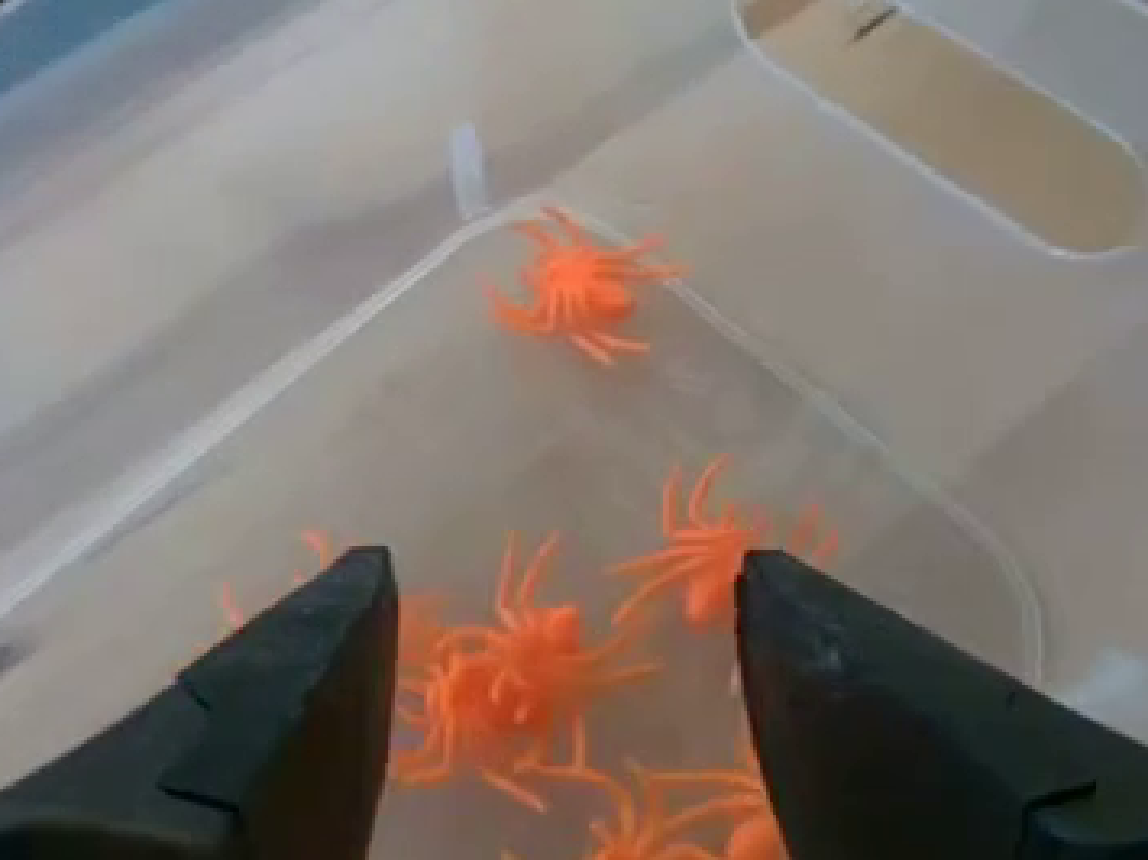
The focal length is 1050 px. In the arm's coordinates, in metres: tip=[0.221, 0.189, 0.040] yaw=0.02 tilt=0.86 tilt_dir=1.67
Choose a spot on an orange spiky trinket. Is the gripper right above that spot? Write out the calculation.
Orange spiky trinket: at (509, 683)
Where the gripper would land: (584, 720)
Offset right in the image ≈ -0.011 m
Offset up in the image ≈ 0.005 m
Image right, in the arm's axes = (cos(yaw), sin(yaw)) = (cos(0.02), sin(0.02)) = (1.000, 0.020)
Image up, in the arm's axes = (-sin(yaw), cos(yaw)) = (-0.020, 1.000)
Move = offset right × image right + offset up × image up = -0.011 × (1.000, 0.020) + 0.005 × (-0.020, 1.000) = (-0.011, 0.005) m
New position = tip + move = (0.221, 0.189) + (-0.011, 0.005) = (0.210, 0.194) m
Distance to move = √((-0.011)² + 0.005²) = 0.012 m
Lined up (within 0.02 m)? 0.012 < 0.02, so yes
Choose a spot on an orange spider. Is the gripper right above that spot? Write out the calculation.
Orange spider: at (580, 273)
Where the gripper would land: (584, 720)
Offset right in the image ≈ 0.003 m
Offset up in the image ≈ 0.080 m
Image right, in the arm's axes = (cos(yaw), sin(yaw)) = (cos(0.02), sin(0.02)) = (1.000, 0.020)
Image up, in the arm's axes = (-sin(yaw), cos(yaw)) = (-0.020, 1.000)
Move = offset right × image right + offset up × image up = 0.003 × (1.000, 0.020) + 0.080 × (-0.020, 1.000) = (0.001, 0.080) m
New position = tip + move = (0.221, 0.189) + (0.001, 0.080) = (0.222, 0.269) m
Distance to move = √(0.001² + 0.080²) = 0.080 m
Lined up (within 0.02 m)? 0.080 ≥ 0.02, so no
